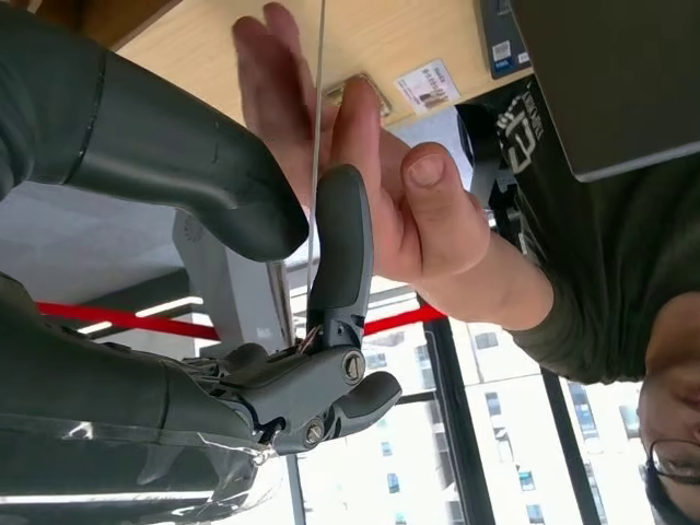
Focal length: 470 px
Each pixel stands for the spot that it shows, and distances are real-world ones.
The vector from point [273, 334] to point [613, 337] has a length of 91cm.
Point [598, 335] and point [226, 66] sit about 56cm from each other.
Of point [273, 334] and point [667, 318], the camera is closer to point [667, 318].
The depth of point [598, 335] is 64cm.
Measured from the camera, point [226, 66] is 45cm away.
